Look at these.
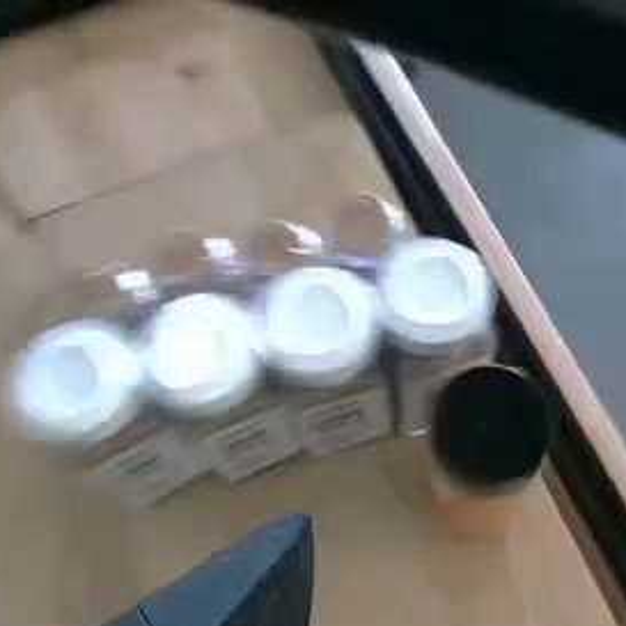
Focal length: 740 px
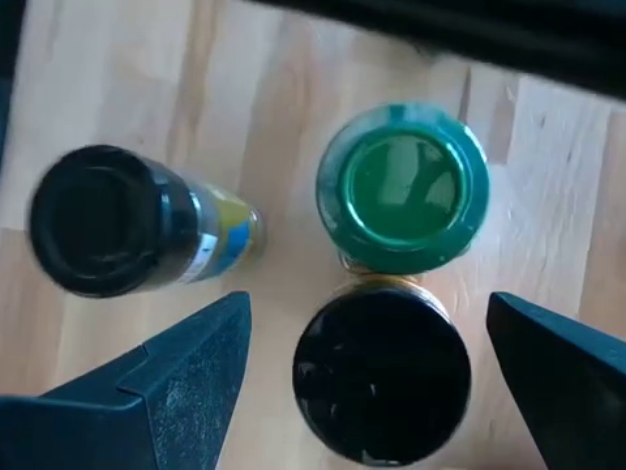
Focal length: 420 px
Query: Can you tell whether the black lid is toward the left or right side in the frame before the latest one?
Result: right
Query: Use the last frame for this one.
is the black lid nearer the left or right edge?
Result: left
